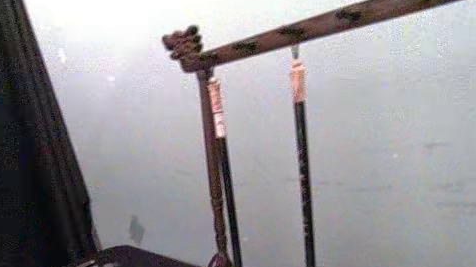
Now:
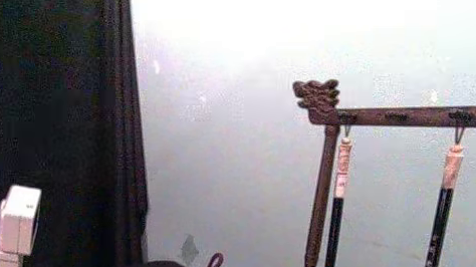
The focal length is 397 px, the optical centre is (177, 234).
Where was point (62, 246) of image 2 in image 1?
[12, 255]
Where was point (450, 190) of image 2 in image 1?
[301, 103]
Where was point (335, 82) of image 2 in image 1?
[196, 27]
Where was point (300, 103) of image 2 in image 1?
[171, 56]
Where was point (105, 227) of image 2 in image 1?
[52, 227]
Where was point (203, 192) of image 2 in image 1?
[134, 170]
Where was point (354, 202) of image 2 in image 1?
[263, 144]
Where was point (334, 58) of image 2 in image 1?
[214, 9]
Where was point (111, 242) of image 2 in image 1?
[62, 240]
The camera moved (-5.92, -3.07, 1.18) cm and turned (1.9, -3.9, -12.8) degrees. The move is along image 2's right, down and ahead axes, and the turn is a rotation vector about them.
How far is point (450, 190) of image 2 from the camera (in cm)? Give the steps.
Match in image 1: (301, 103)
Lens distortion: small
Without the rotation = (301, 103) rotated by (-1.9, 3.9, 12.8) degrees = (355, 148)
Shift in x = 355 - 450 = -95 px
Pixels from centre = 355 - 177 = 178 px
Depth = (focal length * move right - pixels from centre * move ahead) / shift = (397 * (-5.92) - 178 * 1.18) / (-95) = (-2350.24 - 210.04) / (-95) = -2560.28 / (-95) = 27.0 cm
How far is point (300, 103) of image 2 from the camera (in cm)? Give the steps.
Match in image 1: (171, 56)
Lens distortion: small
Without the rotation = (171, 56) rotated by (-1.9, 3.9, 12.8) degrees = (236, 77)
Shift in x = 236 - 300 = -64 px
Pixels from centre = 236 - 177 = 59 px
Depth = (focal length * move right - pixels from centre * move ahead) / shift = (397 * (-5.92) - 59 * 1.18) / (-64) = (-2350.24 - 69.62) / (-64) = -2419.86 / (-64) = 37.8 cm
